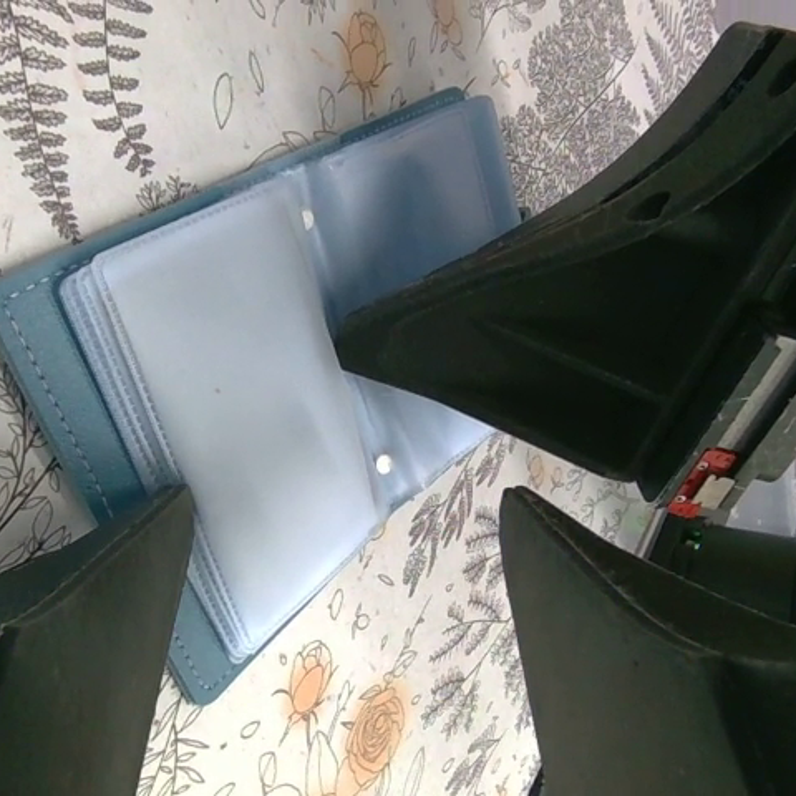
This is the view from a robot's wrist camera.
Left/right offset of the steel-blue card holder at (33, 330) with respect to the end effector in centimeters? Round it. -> left 6 cm
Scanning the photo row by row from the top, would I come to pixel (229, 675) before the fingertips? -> no
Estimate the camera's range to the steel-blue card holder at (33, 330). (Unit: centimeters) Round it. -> 13 cm
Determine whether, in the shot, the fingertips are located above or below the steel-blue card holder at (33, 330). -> below
